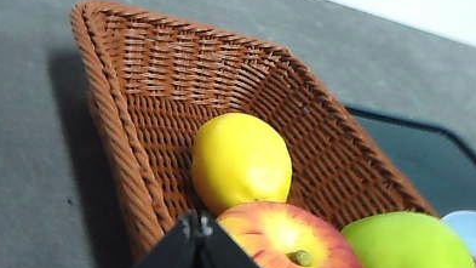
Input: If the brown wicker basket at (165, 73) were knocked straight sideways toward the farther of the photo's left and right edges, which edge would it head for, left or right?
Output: right
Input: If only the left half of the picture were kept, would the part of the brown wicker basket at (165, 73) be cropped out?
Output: no
